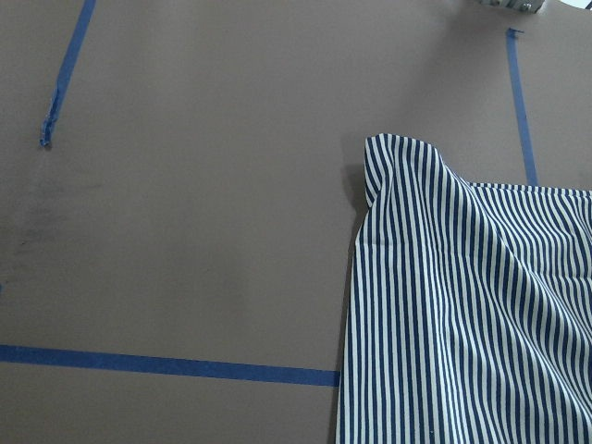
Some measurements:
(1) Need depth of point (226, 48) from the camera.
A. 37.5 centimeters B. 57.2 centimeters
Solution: A. 37.5 centimeters
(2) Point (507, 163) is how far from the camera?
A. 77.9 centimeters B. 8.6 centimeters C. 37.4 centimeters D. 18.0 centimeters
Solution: C. 37.4 centimeters
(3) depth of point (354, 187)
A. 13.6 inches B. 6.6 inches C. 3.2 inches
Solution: A. 13.6 inches
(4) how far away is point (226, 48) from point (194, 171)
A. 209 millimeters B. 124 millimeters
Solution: B. 124 millimeters
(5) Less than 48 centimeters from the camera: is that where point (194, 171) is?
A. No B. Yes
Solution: B. Yes
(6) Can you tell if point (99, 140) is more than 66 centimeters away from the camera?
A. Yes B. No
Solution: B. No
